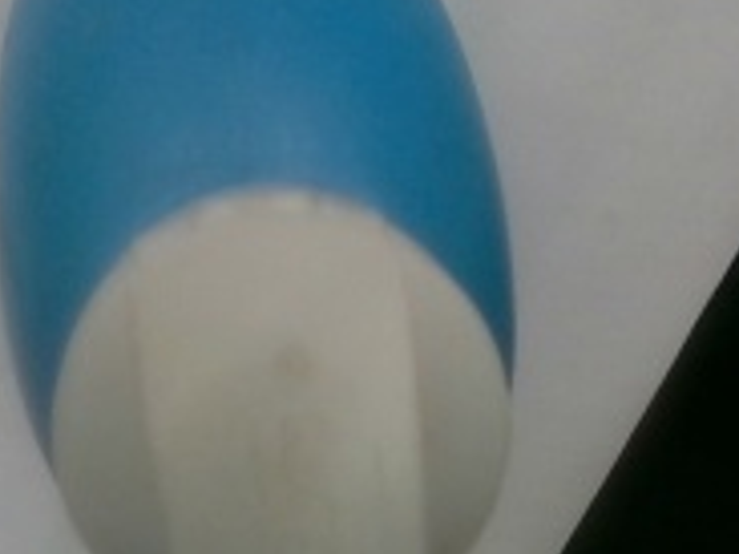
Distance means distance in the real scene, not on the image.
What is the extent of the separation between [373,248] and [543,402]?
22.0 centimetres

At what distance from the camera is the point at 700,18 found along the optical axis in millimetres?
254

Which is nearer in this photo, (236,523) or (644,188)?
(236,523)

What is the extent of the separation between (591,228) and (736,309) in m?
0.136

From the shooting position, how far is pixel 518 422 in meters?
0.272

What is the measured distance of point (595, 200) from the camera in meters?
0.260

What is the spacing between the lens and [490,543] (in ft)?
0.916

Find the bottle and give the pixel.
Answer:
(252, 99)

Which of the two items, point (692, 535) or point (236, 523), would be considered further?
point (692, 535)

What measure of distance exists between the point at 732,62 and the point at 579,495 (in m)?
0.133

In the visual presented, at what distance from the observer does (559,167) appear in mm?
256

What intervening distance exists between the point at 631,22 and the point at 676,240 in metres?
0.063

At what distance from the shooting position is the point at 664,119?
0.849 feet

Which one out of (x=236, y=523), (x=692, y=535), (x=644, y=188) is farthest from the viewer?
(x=692, y=535)

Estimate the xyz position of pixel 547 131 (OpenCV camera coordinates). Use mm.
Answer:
(48, -40, 253)

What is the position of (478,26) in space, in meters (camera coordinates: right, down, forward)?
(0.028, -0.068, 0.244)

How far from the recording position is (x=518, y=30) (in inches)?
9.68

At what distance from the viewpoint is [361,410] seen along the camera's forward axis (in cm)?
5.5
